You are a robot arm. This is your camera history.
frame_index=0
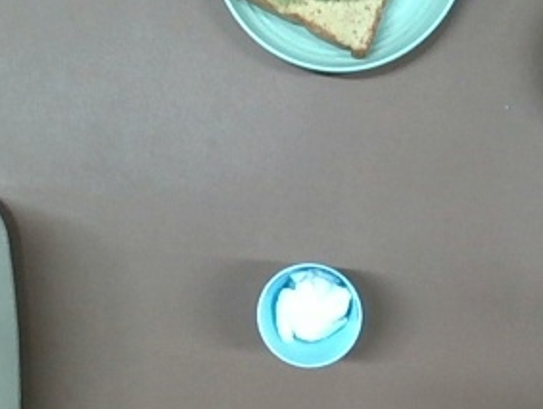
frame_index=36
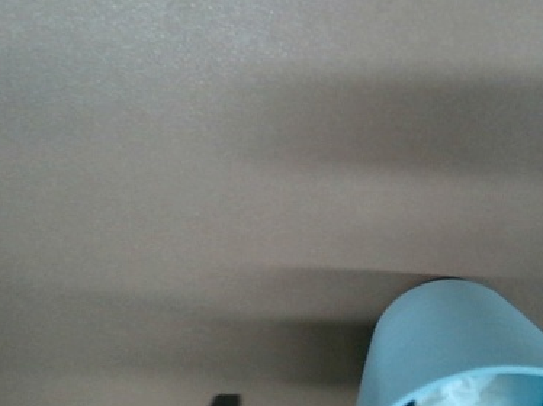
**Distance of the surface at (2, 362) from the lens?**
Its depth is about 23.3 cm.

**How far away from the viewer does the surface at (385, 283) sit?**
Maybe 20.2 cm.

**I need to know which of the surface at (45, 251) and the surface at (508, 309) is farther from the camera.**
The surface at (45, 251) is more distant.

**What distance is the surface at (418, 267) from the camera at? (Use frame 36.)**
It's about 19.9 cm away.

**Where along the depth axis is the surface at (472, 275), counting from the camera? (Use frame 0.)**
The depth is 60.5 cm.

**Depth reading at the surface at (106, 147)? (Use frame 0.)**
That's 64.4 cm.

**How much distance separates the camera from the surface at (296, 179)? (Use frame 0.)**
I'd say 62.3 cm.

